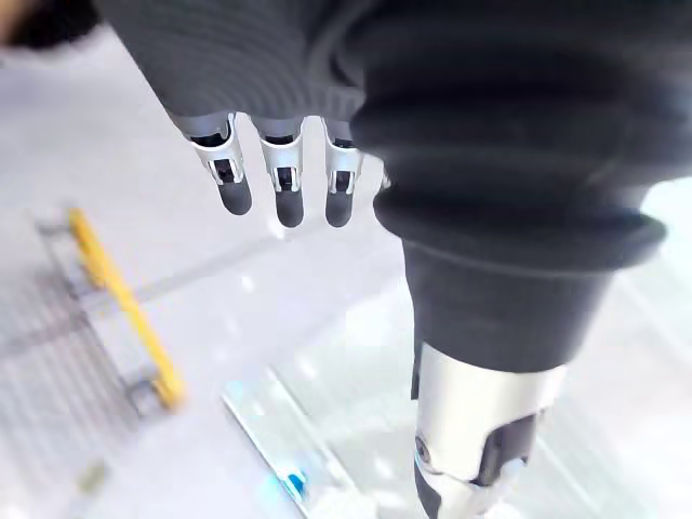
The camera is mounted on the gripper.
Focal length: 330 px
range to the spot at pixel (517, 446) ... 15 cm
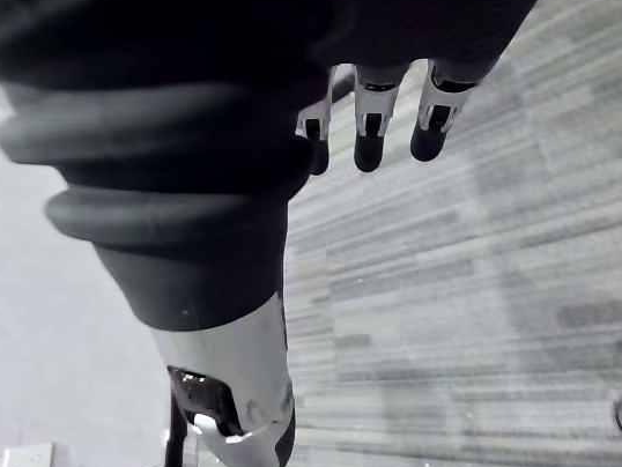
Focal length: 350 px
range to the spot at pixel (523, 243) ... 61 cm
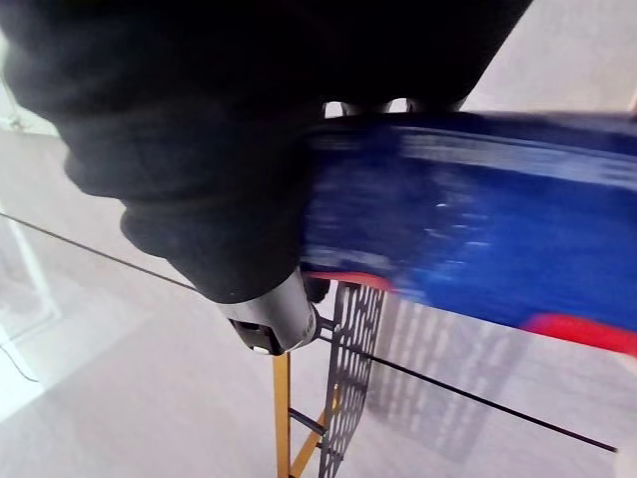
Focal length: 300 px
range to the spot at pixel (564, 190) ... 6 cm
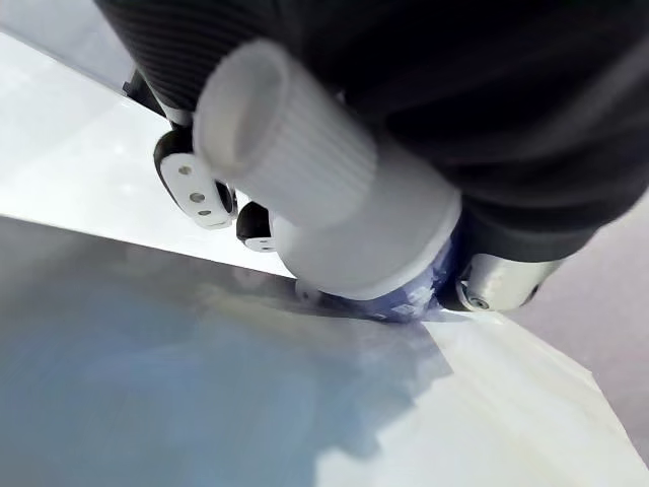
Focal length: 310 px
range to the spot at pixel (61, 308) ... 7 cm
